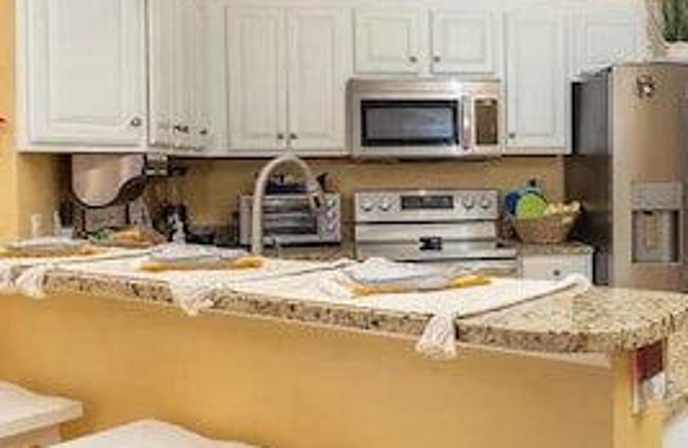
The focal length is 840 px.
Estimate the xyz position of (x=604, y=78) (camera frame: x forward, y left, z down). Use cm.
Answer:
(391, -126, -71)

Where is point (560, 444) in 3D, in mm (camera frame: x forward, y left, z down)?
(1379, -368, 373)

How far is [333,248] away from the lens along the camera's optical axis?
163 inches

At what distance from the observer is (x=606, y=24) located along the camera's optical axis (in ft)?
14.1

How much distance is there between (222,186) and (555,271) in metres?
1.76

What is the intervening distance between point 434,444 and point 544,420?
9.9 inches

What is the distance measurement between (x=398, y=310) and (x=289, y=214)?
105 inches

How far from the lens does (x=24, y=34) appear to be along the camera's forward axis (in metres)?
2.79

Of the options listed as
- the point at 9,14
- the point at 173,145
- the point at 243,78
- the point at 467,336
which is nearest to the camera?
the point at 467,336

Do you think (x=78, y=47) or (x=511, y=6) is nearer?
(x=78, y=47)

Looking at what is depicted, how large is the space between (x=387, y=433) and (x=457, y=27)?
299cm

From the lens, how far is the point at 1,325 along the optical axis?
2570mm

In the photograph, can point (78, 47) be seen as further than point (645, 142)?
No

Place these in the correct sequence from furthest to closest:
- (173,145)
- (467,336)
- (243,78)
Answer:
1. (243,78)
2. (173,145)
3. (467,336)

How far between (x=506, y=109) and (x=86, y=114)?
2.12m

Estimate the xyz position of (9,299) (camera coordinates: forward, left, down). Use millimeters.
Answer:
(2527, 907, 211)

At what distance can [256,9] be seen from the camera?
4.23 meters

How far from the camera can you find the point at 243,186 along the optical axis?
4.49 m

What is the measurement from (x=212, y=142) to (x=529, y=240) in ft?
5.34

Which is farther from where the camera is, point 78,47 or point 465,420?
point 78,47

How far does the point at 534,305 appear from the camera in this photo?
56.9 inches

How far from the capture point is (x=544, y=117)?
4.25 meters

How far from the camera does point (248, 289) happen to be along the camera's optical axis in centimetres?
170
